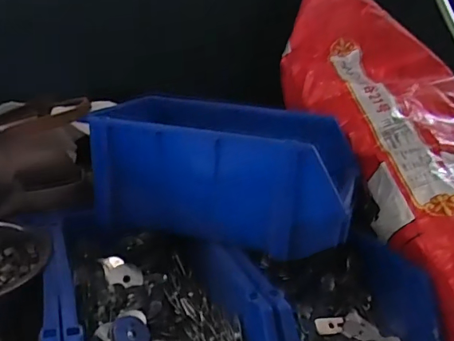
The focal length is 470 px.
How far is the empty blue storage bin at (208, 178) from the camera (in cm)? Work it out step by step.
Opposite edges: (90, 153), (354, 186)
Actual size ≈ 36.0 cm
Apparent size = sqrt((354 - 90)^2 + (186 - 153)^2) = 266 px
Depth = focal length * actual size / apparent size = 470 * 36.0 / 266 = 63.6 cm
